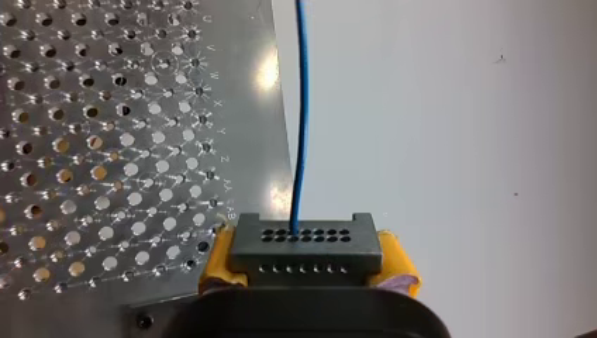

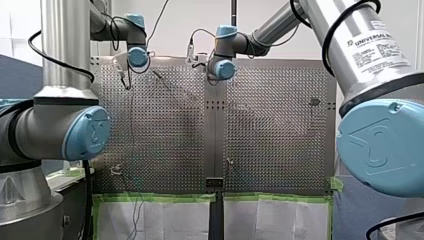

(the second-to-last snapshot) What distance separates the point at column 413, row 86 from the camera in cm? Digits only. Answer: 36.2
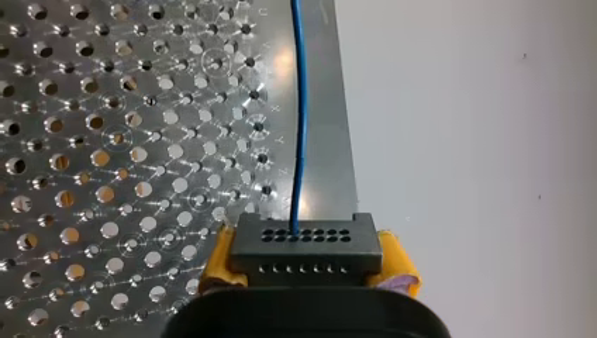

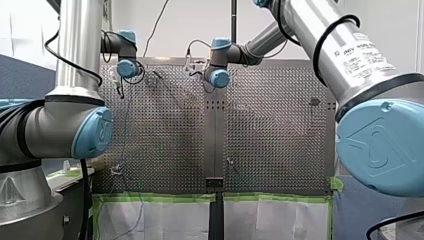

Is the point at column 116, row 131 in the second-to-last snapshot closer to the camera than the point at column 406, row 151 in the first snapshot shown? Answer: Yes.
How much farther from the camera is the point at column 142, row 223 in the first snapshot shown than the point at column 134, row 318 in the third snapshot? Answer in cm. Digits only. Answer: 5.0
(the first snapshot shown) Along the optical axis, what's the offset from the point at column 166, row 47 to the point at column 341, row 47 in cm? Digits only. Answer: 4.6
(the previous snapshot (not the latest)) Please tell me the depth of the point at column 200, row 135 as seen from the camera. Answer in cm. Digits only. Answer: 25.0
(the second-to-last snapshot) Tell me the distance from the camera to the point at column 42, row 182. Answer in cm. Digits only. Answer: 22.4
